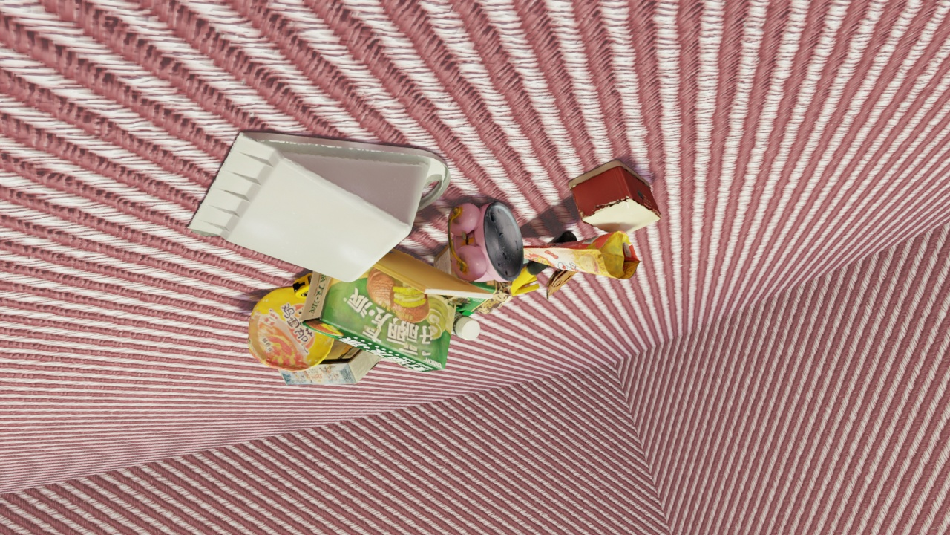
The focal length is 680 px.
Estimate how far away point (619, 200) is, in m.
0.997
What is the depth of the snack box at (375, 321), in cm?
103.2
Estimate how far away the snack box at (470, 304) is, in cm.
113.7
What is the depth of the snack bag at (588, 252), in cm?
111.0
